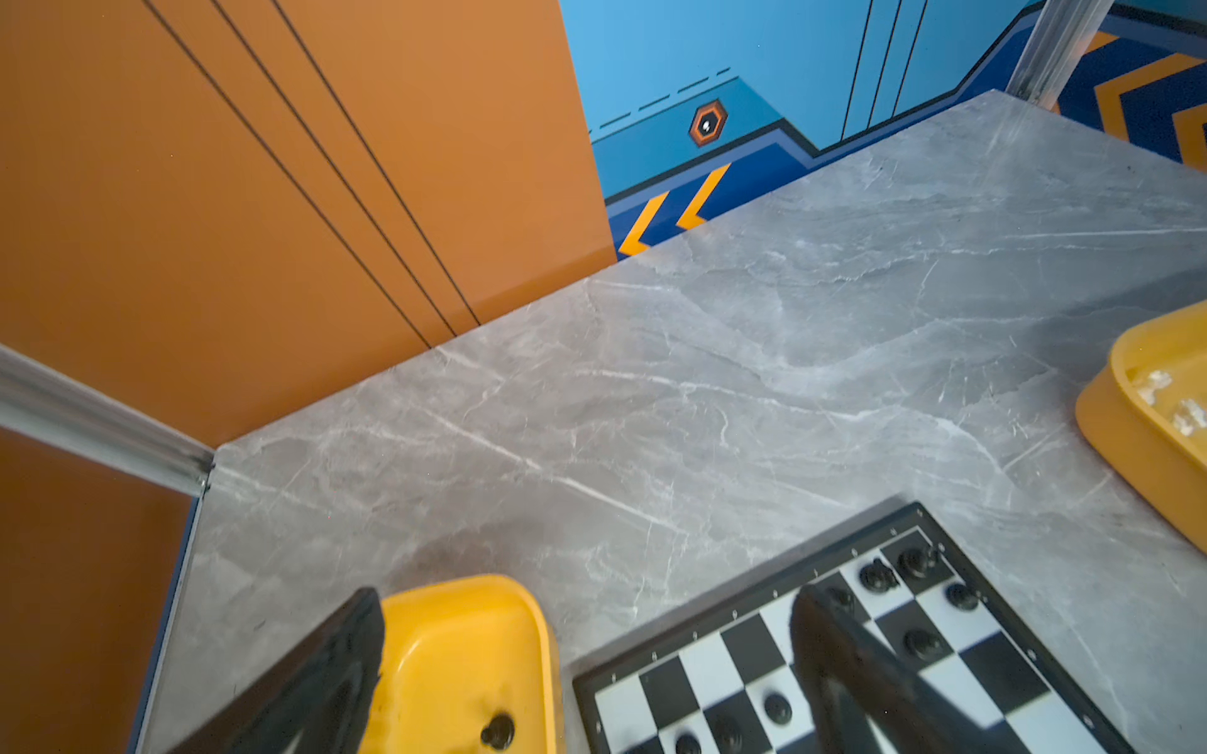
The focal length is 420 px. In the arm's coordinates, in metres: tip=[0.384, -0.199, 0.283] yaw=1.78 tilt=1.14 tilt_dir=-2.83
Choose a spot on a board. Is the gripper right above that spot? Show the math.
Board: at (698, 682)
Going straight down, the gripper lands at: (665, 684)
Error right in the picture ≈ 0.022 m
Error up in the picture ≈ 0.002 m
Picture right, in the arm's axes = (cos(yaw), sin(yaw)) = (cos(1.78), sin(1.78)) = (-0.208, 0.978)
Picture up, in the arm's axes = (-sin(yaw), cos(yaw)) = (-0.978, -0.208)
Move = error right × picture right + error up × picture up = 0.022 × (-0.208, 0.978) + 0.002 × (-0.978, -0.208) = (-0.007, 0.021) m
Target = tip + move = (0.384, -0.199) + (-0.007, 0.021) = (0.377, -0.178) m
Length of the move = √((-0.007)² + 0.021²) = 0.022 m
Lined up (within 0.02 m)? 0.022 ≥ 0.02, so no
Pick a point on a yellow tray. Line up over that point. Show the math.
Yellow tray: at (471, 648)
Going straight down, the gripper lands at: (665, 684)
Error right in the picture ≈ -0.153 m
Error up in the picture ≈ 0.027 m
Picture right, in the arm's axes = (cos(yaw), sin(yaw)) = (cos(1.78), sin(1.78)) = (-0.208, 0.978)
Picture up, in the arm's axes = (-sin(yaw), cos(yaw)) = (-0.978, -0.208)
Move = error right × picture right + error up × picture up = -0.153 × (-0.208, 0.978) + 0.027 × (-0.978, -0.208) = (0.005, -0.155) m
Target = tip + move = (0.384, -0.199) + (0.005, -0.155) = (0.389, -0.354) m
Length of the move = √(0.005² + (-0.155)²) = 0.155 m
Lined up before moving (within 0.02 m)? 0.155 ≥ 0.02, so no
